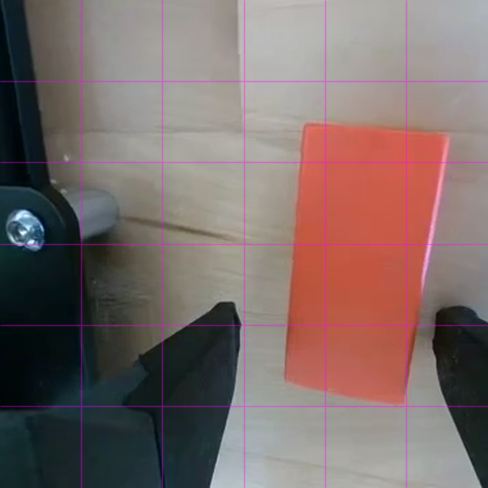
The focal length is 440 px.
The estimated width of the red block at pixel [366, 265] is one inch.
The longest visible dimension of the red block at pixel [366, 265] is two inches.
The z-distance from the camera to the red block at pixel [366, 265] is four inches.
